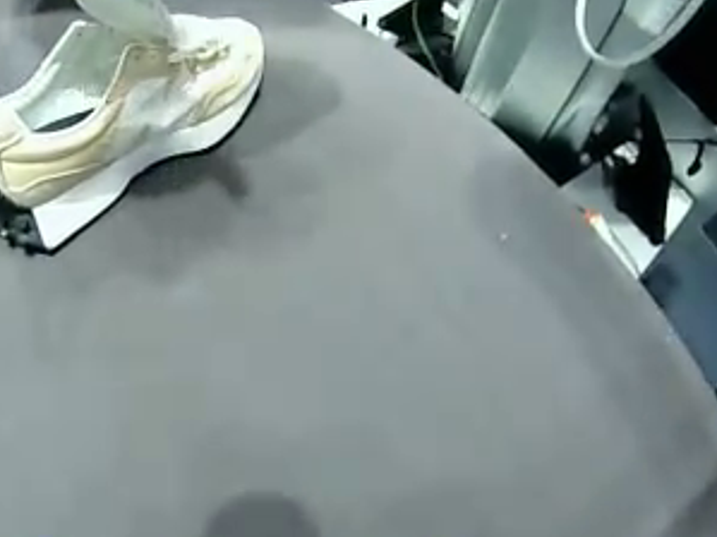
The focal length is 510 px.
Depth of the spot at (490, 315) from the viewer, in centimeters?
It's roughly 38.3 cm from the lens.
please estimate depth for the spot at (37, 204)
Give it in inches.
The spot at (37, 204) sits about 11.7 in away.
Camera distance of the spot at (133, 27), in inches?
Maybe 13.2 in.
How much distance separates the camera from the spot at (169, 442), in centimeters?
27.1 cm, roughly.
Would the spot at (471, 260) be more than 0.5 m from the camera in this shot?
no
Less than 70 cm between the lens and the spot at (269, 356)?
yes
